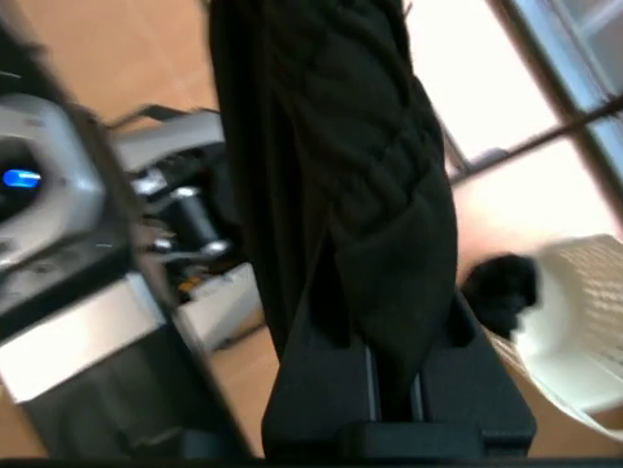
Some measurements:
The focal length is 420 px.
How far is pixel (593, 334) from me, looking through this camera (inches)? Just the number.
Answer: 41.8
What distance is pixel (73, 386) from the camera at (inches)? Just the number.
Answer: 13.9
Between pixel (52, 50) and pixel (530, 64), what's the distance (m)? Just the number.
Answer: 1.343
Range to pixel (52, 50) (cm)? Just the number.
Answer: 121.6
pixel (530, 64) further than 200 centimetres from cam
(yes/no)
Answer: no
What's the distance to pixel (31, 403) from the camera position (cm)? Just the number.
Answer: 35.2
